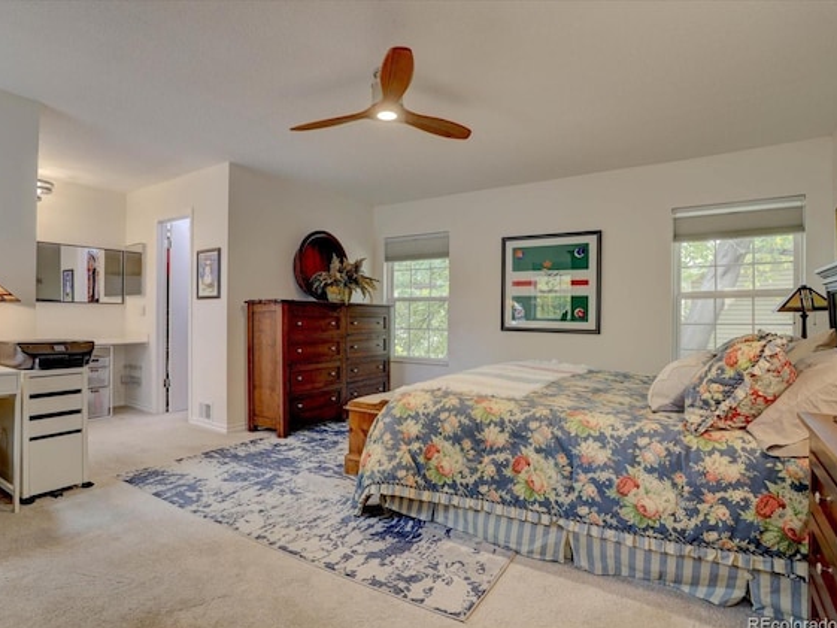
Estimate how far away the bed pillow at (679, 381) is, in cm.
207.2
